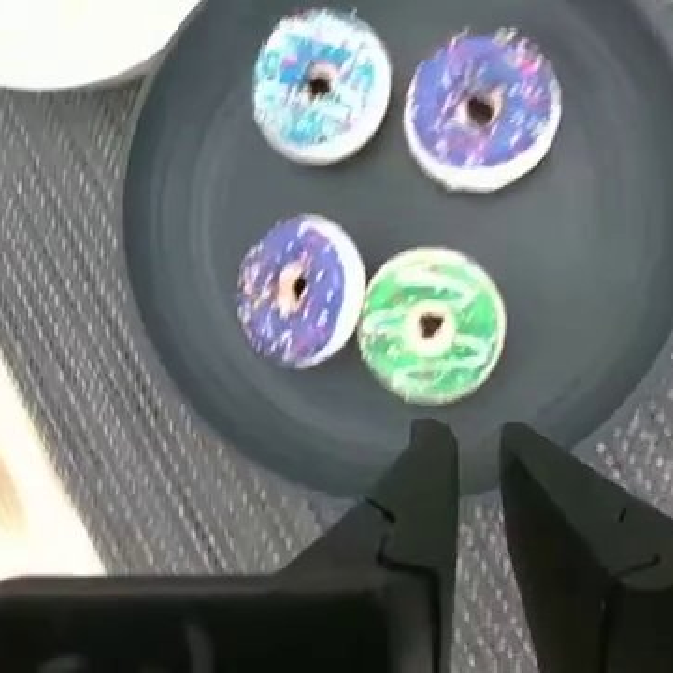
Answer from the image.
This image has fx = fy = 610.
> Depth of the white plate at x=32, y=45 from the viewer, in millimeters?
approximately 234 mm
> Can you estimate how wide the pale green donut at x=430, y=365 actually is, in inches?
approximately 2 in
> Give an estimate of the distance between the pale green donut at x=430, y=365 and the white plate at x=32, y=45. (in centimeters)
approximately 20 cm
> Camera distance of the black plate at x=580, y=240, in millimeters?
approximately 200 mm
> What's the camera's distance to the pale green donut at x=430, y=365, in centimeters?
approximately 20 cm
